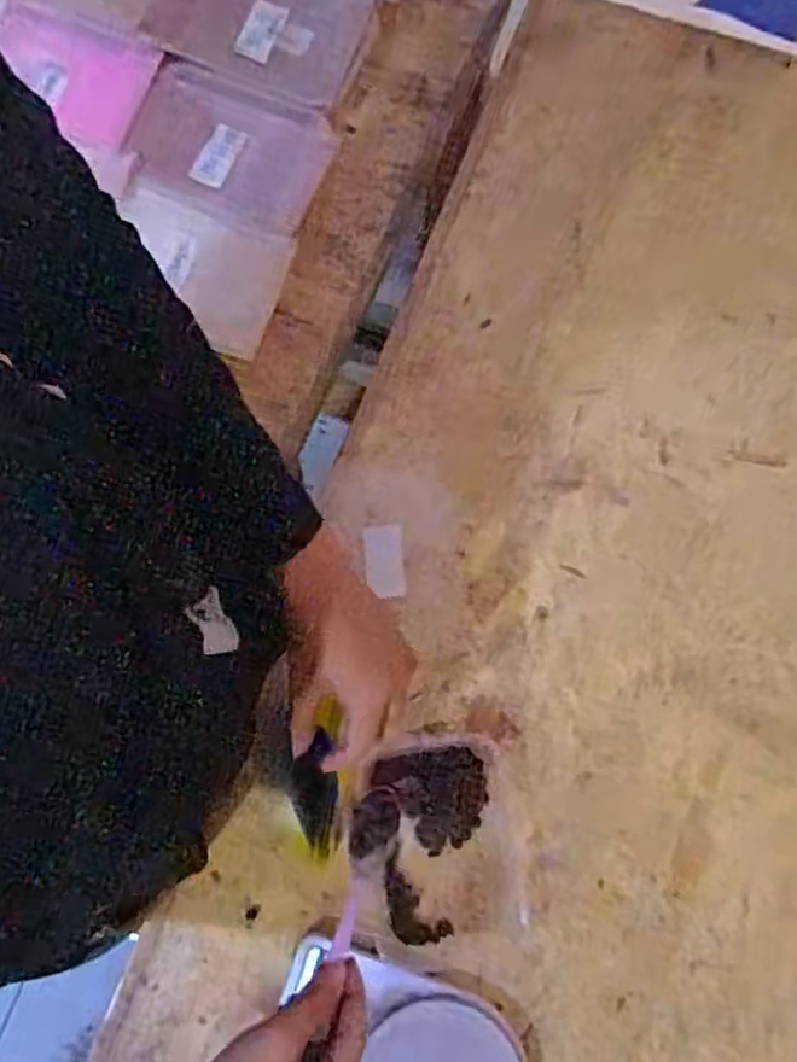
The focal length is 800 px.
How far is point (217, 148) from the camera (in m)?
0.74
